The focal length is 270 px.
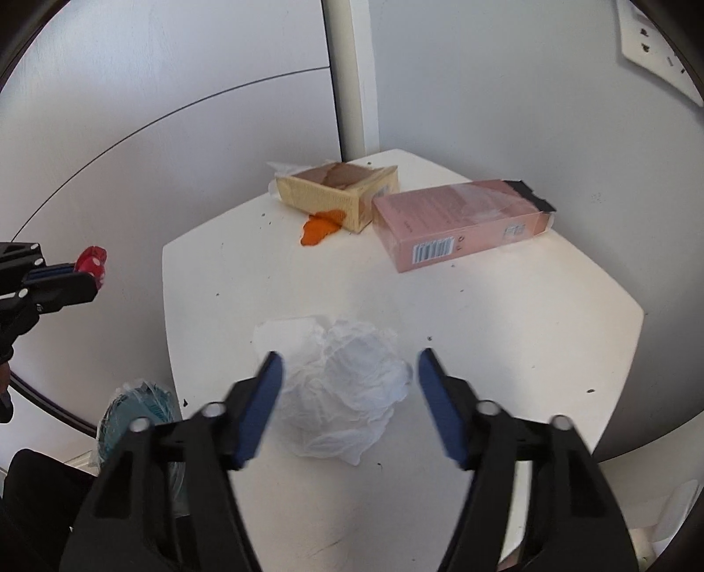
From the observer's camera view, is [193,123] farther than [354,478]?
Yes

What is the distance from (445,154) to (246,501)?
39.5 cm

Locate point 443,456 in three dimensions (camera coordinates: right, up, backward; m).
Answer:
(0.049, -0.082, -0.115)

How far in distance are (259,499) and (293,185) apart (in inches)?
9.55

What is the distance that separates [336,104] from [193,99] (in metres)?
0.230

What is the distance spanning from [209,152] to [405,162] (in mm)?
274

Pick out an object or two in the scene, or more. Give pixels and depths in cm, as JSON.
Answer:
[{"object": "pink carton", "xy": [458, 222], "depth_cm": 18.1}, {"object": "white bedside table", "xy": [506, 330], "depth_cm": 15.4}, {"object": "bag-lined bin", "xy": [136, 409], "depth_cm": 37.8}, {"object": "crumpled white tissue", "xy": [348, 387], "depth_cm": 11.9}]

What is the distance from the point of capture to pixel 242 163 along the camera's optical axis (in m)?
0.347

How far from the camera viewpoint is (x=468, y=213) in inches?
7.31

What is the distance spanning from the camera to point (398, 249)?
0.181m

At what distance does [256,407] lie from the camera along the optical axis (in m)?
0.084

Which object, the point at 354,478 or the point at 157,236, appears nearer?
the point at 354,478

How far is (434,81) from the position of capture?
0.787 ft

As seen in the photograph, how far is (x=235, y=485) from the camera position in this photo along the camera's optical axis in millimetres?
111

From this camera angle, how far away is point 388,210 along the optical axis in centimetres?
19.7

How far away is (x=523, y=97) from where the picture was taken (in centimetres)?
16.5

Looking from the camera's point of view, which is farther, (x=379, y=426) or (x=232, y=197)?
(x=232, y=197)

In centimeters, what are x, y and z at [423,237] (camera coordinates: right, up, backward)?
(5.1, 3.9, -17.7)
